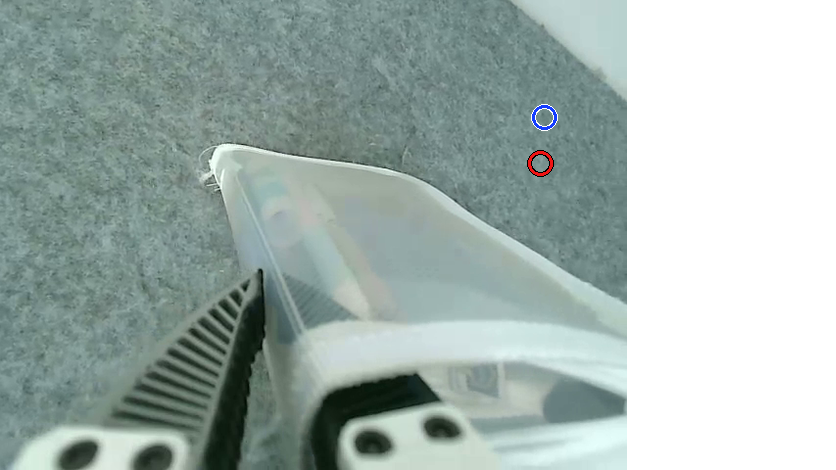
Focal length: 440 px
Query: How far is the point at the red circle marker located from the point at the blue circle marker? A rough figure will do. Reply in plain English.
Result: I get 37 mm.
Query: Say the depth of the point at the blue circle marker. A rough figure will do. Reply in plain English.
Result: 343 mm or so.
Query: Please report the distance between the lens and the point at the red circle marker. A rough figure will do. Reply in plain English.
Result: Close to 338 mm.
